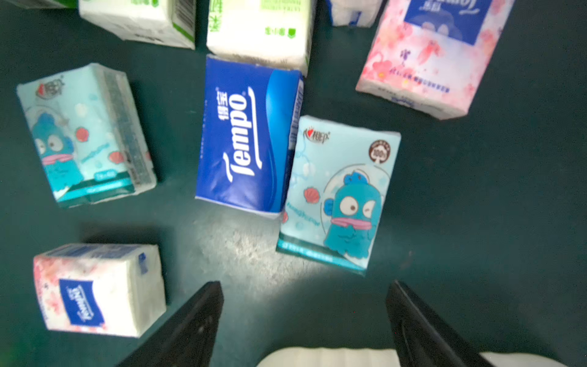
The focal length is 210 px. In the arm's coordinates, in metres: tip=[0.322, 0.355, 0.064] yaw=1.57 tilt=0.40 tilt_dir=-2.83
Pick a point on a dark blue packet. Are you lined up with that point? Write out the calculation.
Dark blue packet: pixel (246, 137)
Where the gripper would land: (312, 251)
Gap right in the image ~ -0.034 m
Gap up in the image ~ 0.071 m
Image right, in the arm's axes = (cos(yaw), sin(yaw)) = (cos(1.57), sin(1.57)) = (0.001, 1.000)
Image up, in the arm's axes = (-sin(yaw), cos(yaw)) = (-1.000, 0.001)
Move = gap right * image right + gap up * image up = -0.034 * (0.001, 1.000) + 0.071 * (-1.000, 0.001) = (-0.071, -0.034) m
Goal = tip + move = (0.322, 0.355) + (-0.071, -0.034) = (0.251, 0.321) m
Length of the move = sqrt((-0.071)**2 + (-0.034)**2) = 0.079 m
Lined up (within 0.02 m)? 0.079 >= 0.02, so no
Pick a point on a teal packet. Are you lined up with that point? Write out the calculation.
Teal packet: pixel (340, 193)
Where the gripper would land: (312, 251)
Gap right in the image ~ 0.016 m
Gap up in the image ~ 0.043 m
Image right, in the arm's axes = (cos(yaw), sin(yaw)) = (cos(1.57), sin(1.57)) = (0.001, 1.000)
Image up, in the arm's axes = (-sin(yaw), cos(yaw)) = (-1.000, 0.001)
Move = gap right * image right + gap up * image up = 0.016 * (0.001, 1.000) + 0.043 * (-1.000, 0.001) = (-0.043, 0.016) m
Goal = tip + move = (0.322, 0.355) + (-0.043, 0.016) = (0.279, 0.371) m
Length of the move = sqrt((-0.043)**2 + 0.016**2) = 0.046 m
Lined up (within 0.02 m)? 0.046 >= 0.02, so no
